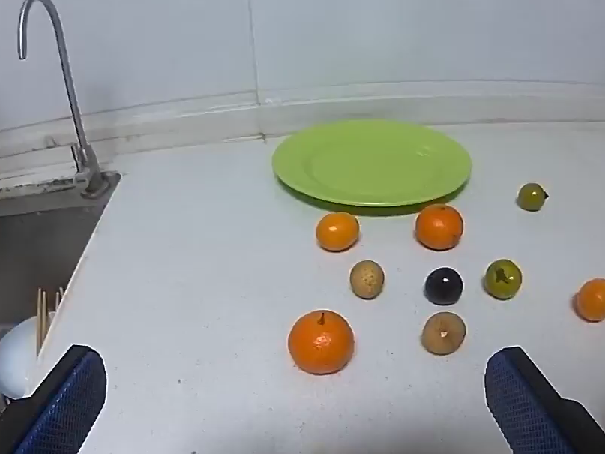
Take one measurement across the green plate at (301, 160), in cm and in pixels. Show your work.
Real size ≈ 21.6 cm
Edges: (271, 167), (471, 167)
Size in the image = 471 - 271 = 200 px
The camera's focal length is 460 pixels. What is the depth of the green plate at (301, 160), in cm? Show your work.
Depth = focal length · real size / size in the image = 460 · 21.6 / 200 = 49.7 cm
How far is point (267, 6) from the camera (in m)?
0.541
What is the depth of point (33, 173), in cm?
58.8
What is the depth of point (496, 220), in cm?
41.1
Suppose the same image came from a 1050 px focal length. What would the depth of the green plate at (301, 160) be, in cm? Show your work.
Depth = focal length · real size / size in the image = 1050 · 21.6 / 200 = 113.4 cm
